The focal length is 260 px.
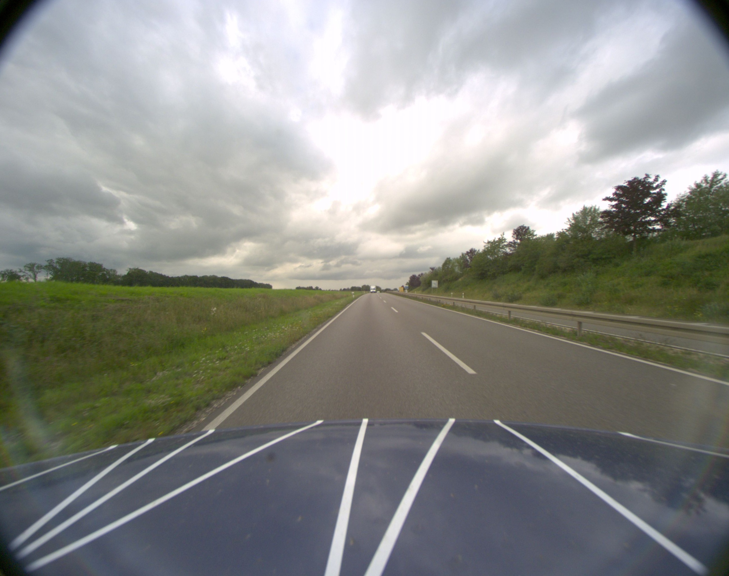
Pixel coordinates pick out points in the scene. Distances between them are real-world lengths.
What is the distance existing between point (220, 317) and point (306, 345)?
5.41 meters

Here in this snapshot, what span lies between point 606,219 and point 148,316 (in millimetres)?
42721

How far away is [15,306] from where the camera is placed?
19.4 ft

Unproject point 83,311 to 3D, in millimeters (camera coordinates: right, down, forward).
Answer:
(-7603, 560, 6894)

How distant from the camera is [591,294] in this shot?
23.5 metres

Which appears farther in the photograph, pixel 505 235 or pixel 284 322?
pixel 505 235

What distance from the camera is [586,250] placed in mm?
28744

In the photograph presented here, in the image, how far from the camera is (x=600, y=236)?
3074 cm

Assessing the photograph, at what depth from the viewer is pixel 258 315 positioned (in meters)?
13.8

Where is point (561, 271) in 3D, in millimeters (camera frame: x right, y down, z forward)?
(23569, -2279, 30909)

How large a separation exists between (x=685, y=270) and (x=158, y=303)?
3192 centimetres

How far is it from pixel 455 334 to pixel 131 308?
10702mm

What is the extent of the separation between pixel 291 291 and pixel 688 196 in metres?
44.0

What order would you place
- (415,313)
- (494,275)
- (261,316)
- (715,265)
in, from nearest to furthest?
(261,316)
(415,313)
(715,265)
(494,275)

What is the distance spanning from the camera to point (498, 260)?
5121cm

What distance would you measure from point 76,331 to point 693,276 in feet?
104

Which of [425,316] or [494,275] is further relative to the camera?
[494,275]

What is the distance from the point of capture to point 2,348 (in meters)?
4.84

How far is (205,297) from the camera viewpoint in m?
12.6

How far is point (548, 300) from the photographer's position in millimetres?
26564

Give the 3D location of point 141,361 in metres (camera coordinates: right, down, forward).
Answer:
(-5.44, 1.71, 6.21)

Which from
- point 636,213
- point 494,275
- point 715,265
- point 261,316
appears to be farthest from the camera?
point 494,275

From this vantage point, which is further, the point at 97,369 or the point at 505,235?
the point at 505,235
